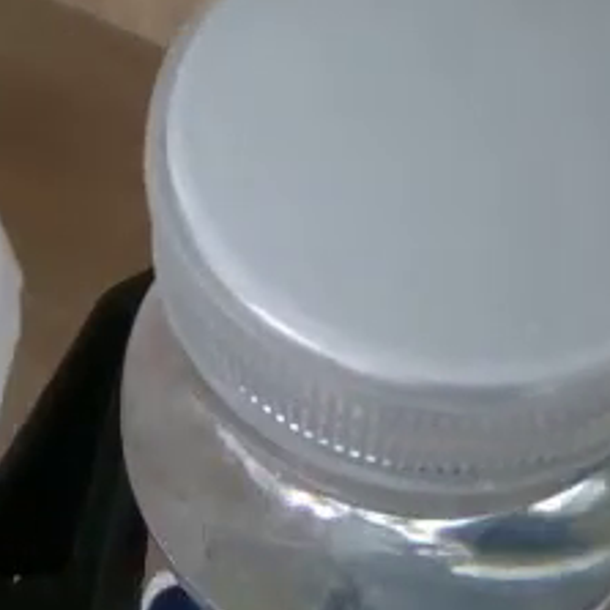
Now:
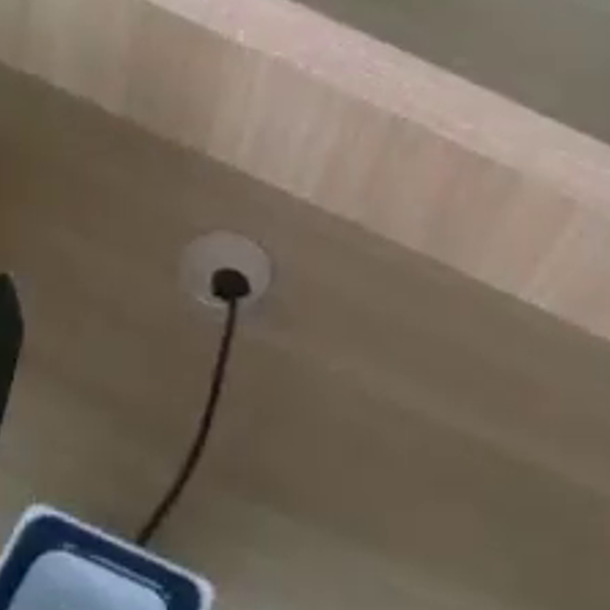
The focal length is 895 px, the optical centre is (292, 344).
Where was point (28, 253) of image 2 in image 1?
[109, 240]
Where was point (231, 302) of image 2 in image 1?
hidden
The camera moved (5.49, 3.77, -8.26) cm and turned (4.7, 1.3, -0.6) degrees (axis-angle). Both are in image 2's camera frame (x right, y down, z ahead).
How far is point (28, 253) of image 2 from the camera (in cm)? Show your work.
Same point in image 1: (109, 240)
Lens distortion: small
Without the rotation = (109, 240) rotated by (-4.7, -1.3, 0.6) degrees = (90, 312)
Parallax in x = 90 − 28 = 62 px
Pixels from centre = 90 − 292 = -202 px
Depth = (focal length × move right − pixels from centre × move ahead) / parallax = (895 × 5.49 − (-202) × (-8.26)) / 62 = (4913.55 − 1668.52) / 62 = 3245.03 / 62 = 52.3 cm
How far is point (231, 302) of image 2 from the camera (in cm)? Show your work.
Same point in image 1: hidden, so can't triangulate
Depth ≈ 53.5 cm
